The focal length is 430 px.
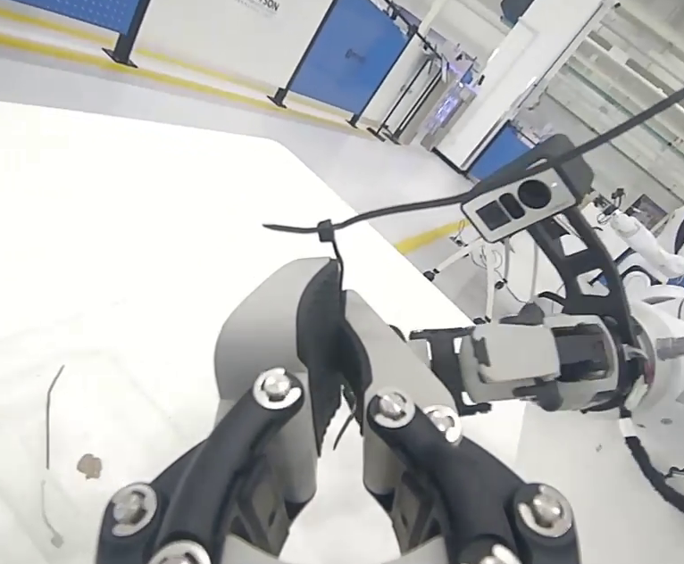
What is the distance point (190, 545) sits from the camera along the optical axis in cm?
5.9

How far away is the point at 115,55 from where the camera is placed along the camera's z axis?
2.028 metres

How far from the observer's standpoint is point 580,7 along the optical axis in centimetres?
347.7

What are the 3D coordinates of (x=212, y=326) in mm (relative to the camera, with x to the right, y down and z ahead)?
(-106, 36, 346)

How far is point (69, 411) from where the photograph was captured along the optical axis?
0.227 metres

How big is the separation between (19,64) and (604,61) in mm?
5252

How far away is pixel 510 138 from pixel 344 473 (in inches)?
195.59

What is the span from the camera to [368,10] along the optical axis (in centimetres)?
323.3

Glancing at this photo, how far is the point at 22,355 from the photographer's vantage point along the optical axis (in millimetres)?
235

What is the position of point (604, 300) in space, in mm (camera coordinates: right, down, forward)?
(158, 11, 256)

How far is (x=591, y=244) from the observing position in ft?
0.842

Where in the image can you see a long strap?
[613,133]

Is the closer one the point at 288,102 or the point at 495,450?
the point at 495,450

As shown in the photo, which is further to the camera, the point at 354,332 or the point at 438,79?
the point at 438,79

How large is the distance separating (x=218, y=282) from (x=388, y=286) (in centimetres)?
27.4

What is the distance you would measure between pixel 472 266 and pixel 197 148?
275.9 cm

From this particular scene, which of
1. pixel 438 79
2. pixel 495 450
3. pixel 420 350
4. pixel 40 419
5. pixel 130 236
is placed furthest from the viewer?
pixel 438 79

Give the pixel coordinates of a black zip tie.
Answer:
(340, 268)

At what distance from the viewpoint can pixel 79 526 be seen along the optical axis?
0.191 metres
